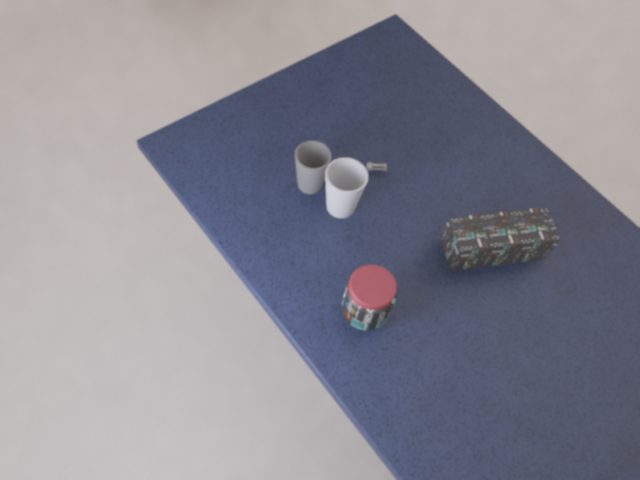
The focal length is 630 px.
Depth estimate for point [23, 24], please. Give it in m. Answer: 2.45 m.
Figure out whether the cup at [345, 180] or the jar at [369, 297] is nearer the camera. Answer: The jar.
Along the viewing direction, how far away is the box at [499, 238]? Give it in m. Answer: 1.14 m.
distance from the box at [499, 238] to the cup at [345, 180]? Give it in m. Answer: 0.31 m.
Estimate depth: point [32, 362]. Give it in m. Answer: 1.78 m.
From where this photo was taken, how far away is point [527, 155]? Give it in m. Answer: 1.35 m.
